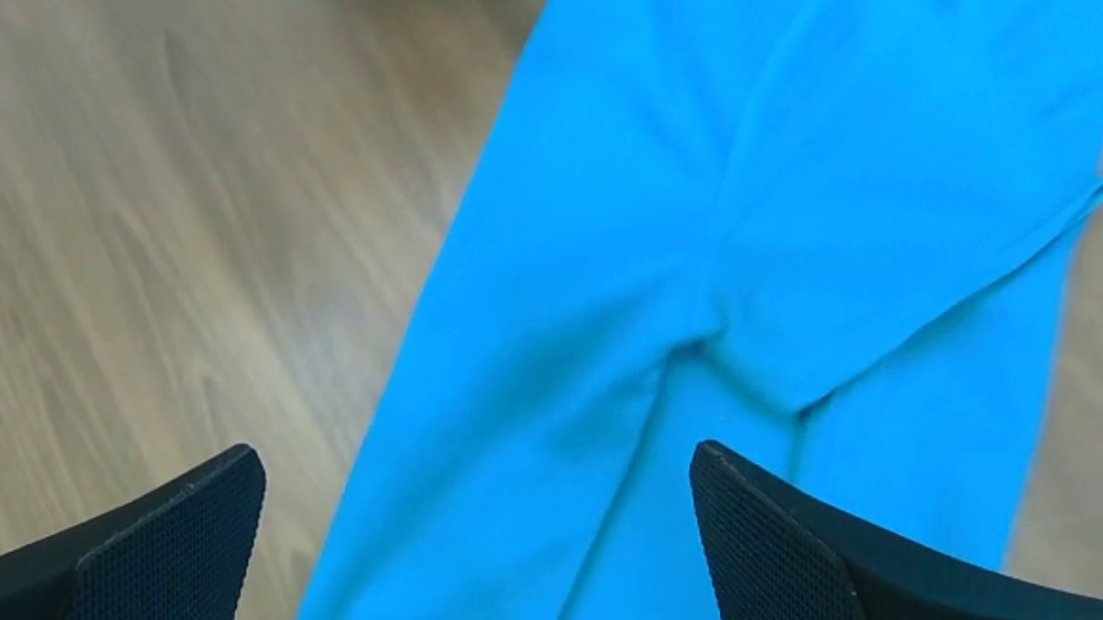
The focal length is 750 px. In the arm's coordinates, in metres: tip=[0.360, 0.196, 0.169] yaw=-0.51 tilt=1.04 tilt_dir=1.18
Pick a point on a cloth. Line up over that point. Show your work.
Cloth: pixel (785, 192)
Where the gripper would land: (560, 470)
Gap right in the image ≈ 0.092 m
Gap up in the image ≈ 0.106 m
Image right, in the arm's axes = (cos(yaw), sin(yaw)) = (cos(-0.51), sin(-0.51)) = (0.873, -0.488)
Image up, in the arm's axes = (-sin(yaw), cos(yaw)) = (0.488, 0.873)
Move = gap right · image right + gap up · image up = 0.092 · (0.873, -0.488) + 0.106 · (0.488, 0.873) = (0.132, 0.048) m
Goal = tip + move = (0.360, 0.196) + (0.132, 0.048) = (0.492, 0.244) m
Distance to move = √(0.132² + 0.048²) = 0.140 m
Lined up already (within 0.02 m)? 0.140 ≥ 0.02, so no
